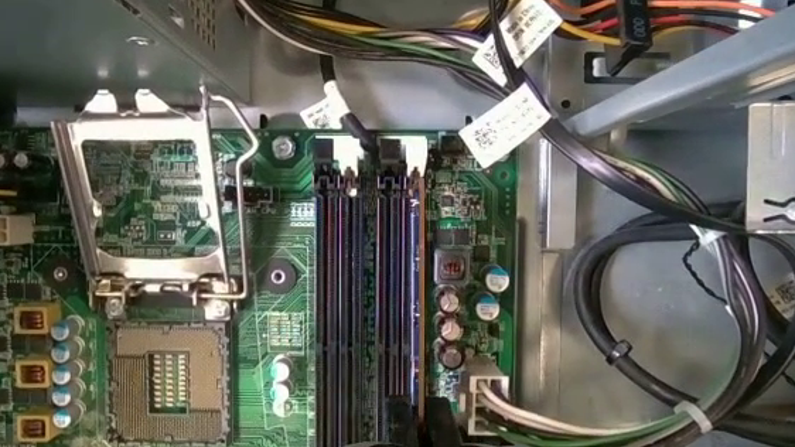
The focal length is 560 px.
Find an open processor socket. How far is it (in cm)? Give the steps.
Position in the image: (169, 384)
Edge pixels: (109, 384), (227, 384)
Apparent size = 227 − 109 = 118 px
Real size ≈ 4.0 cm
Depth = focal length × real size ÷ apparent size = 560 × 4.0 ÷ 118 = 19.0 cm
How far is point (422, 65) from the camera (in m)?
0.195
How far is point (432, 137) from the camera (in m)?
0.184
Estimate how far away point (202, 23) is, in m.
0.144
